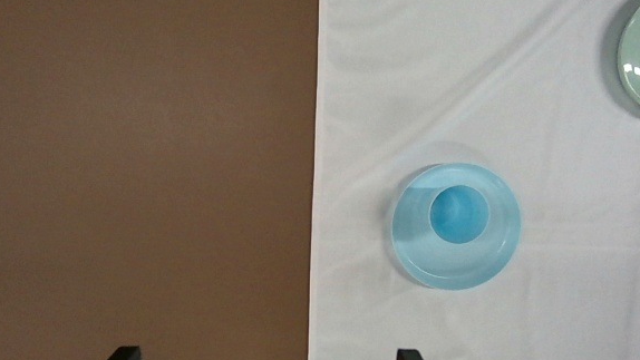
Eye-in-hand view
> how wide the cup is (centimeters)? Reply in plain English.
18.6 cm or so.
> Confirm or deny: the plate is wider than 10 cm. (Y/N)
Y.
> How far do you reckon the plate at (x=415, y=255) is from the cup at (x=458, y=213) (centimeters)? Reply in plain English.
8.6 cm or so.
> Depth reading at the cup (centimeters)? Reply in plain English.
60.5 cm from the camera.
